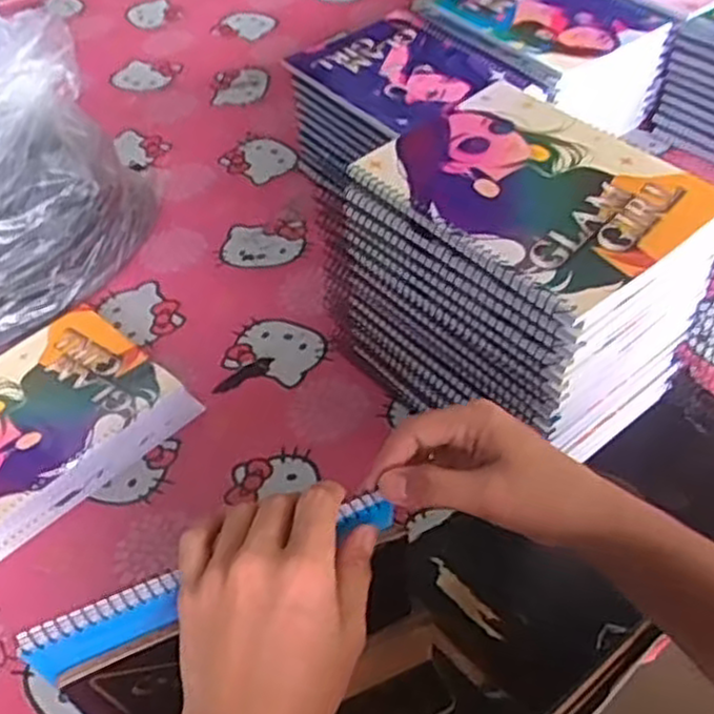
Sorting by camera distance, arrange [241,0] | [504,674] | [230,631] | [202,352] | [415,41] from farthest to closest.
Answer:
[241,0]
[415,41]
[202,352]
[504,674]
[230,631]

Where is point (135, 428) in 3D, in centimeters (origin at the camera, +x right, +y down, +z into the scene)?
(-17.6, 5.7, 62.6)

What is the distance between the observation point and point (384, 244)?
541 mm

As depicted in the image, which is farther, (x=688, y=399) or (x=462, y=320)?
(x=688, y=399)

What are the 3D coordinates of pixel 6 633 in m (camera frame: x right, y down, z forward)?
(-0.241, 0.190, 0.534)

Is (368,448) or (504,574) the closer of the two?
(504,574)

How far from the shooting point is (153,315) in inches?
29.14

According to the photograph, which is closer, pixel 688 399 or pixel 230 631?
pixel 230 631

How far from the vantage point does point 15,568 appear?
0.569m

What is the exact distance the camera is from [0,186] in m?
0.665

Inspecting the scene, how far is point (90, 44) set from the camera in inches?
44.00

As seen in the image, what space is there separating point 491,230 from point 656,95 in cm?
52.0

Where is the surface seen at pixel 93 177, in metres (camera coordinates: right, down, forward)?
(-0.233, -0.158, 0.713)

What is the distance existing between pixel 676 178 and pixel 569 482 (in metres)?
0.218

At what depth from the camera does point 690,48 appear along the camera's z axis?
85.7cm

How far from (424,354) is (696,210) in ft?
0.661

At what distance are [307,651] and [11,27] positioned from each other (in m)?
0.627

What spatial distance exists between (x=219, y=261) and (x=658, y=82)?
0.514m

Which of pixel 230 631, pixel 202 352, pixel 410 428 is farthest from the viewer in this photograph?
pixel 202 352

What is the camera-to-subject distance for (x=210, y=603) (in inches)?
13.53

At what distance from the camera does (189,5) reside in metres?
1.182

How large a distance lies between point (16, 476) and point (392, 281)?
31.3 centimetres

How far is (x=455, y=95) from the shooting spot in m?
0.743
